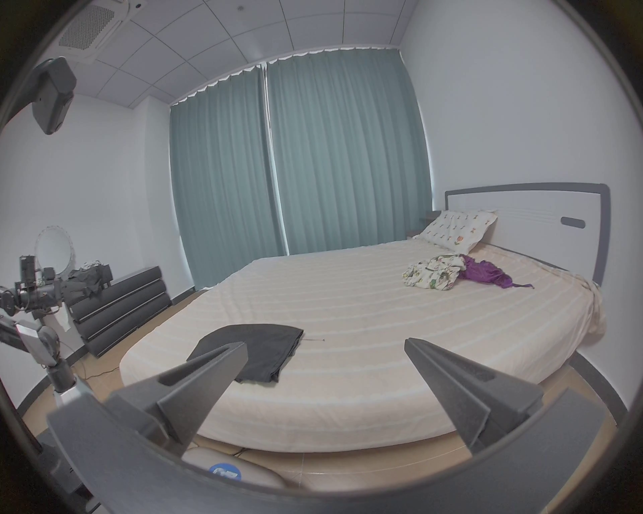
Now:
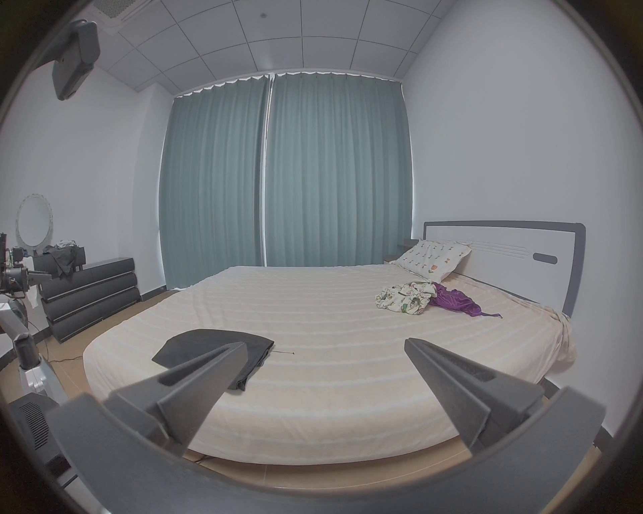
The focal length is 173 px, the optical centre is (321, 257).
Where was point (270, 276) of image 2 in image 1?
[293, 265]
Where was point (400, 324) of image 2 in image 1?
[430, 302]
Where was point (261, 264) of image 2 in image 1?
[284, 253]
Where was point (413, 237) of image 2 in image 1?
[435, 208]
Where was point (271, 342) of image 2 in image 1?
[301, 331]
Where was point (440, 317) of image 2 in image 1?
[471, 291]
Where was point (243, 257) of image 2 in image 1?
[265, 249]
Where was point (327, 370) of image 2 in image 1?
[358, 355]
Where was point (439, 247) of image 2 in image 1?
[463, 217]
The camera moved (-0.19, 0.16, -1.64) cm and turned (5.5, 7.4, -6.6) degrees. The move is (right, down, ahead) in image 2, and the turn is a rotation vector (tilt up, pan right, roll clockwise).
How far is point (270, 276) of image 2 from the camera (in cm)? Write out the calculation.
In image 1: (293, 265)
Lens distortion: small
Without the rotation = (293, 265) rotated by (-5.5, -7.4, 6.6) degrees = (267, 278)
Shift in x = 267 - 270 = -3 px, too small to triangulate
Depth ≈ 132.5 cm
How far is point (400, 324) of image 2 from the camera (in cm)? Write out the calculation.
In image 1: (430, 302)
Lens distortion: too large to triangulate
Depth ≈ 61.3 cm
